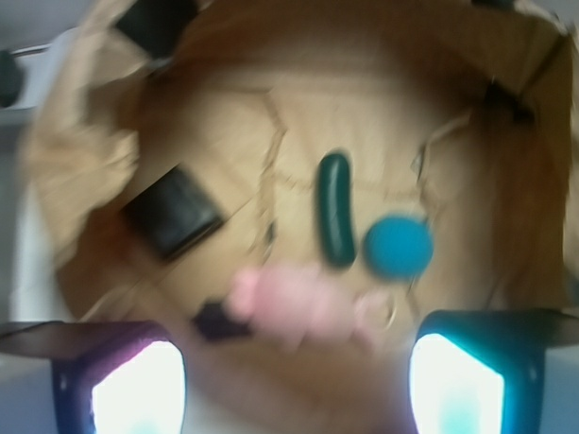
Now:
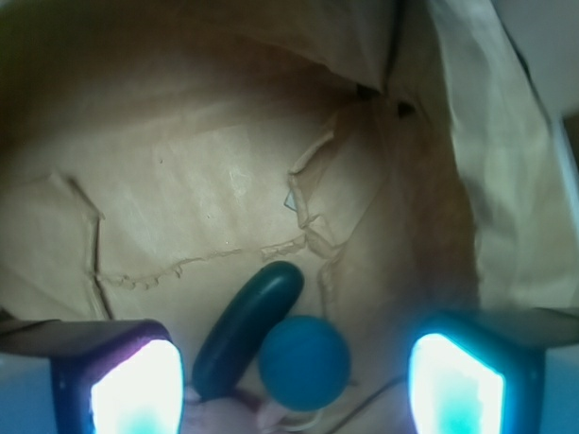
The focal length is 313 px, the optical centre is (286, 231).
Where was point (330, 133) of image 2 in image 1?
[456, 124]
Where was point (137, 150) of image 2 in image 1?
[324, 95]
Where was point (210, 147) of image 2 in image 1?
[373, 108]
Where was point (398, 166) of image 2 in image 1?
[498, 161]
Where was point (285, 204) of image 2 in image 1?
[413, 163]
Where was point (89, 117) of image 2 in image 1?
[302, 61]
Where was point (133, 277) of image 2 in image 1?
[294, 180]
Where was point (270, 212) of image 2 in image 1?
[401, 165]
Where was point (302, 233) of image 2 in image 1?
[419, 186]
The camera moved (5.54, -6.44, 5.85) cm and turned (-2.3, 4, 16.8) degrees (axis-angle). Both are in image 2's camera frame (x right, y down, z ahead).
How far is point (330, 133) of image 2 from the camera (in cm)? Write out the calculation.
Same point in image 1: (456, 124)
Lens distortion: too large to triangulate
Estimated depth ≈ 16.0 cm
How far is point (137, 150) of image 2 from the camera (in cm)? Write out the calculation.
Same point in image 1: (324, 95)
Lens distortion: small
Without the rotation = (324, 95) rotated by (2.3, -4, -16.8) degrees = (259, 78)
Parallax in x = 259 − 137 = 122 px
Pixels from centre = 259 − 286 = -27 px
Depth = (focal length × move right − pixels from centre × move ahead) / parallax = (313 × 5.54 − (-27) × 5.85) / 122 = (1734.02 − (-157.95)) / 122 = 1891.97 / 122 = 15.5 cm
